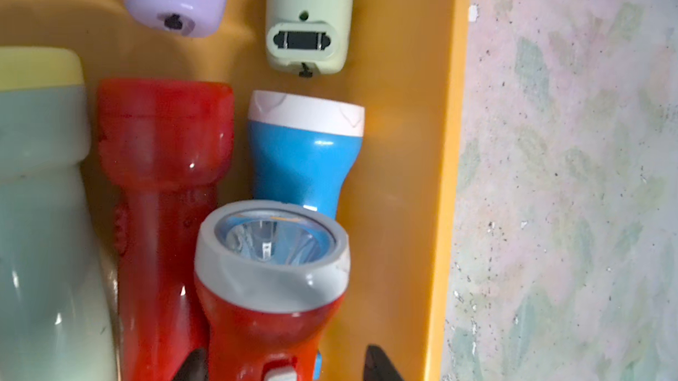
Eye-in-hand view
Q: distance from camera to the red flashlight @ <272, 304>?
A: 3.7 inches
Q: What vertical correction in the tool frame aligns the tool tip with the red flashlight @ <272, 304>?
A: Up by 0.5 inches
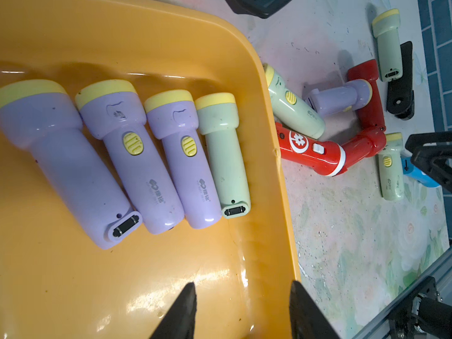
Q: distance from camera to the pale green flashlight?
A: 8.4 inches
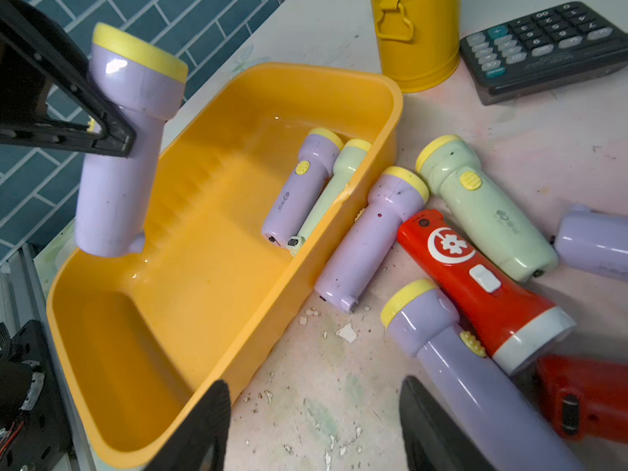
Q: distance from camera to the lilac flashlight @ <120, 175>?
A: 6.5 inches
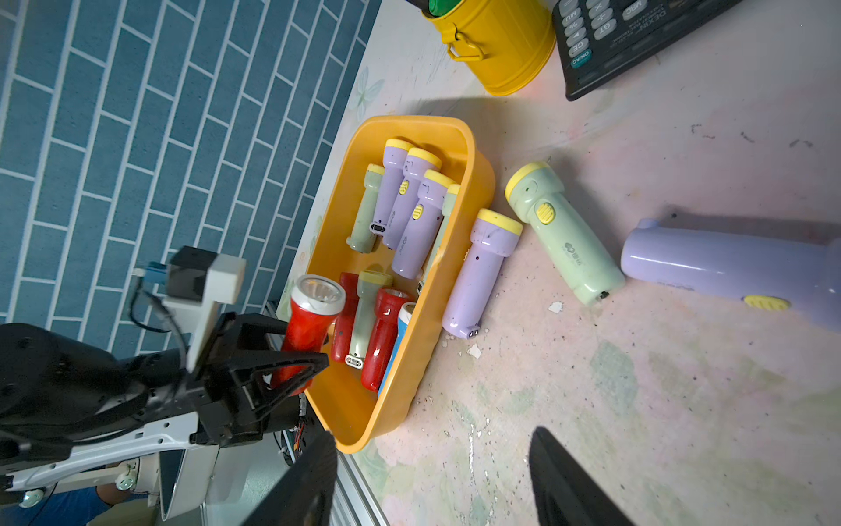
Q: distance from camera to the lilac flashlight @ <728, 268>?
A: 6.9 inches
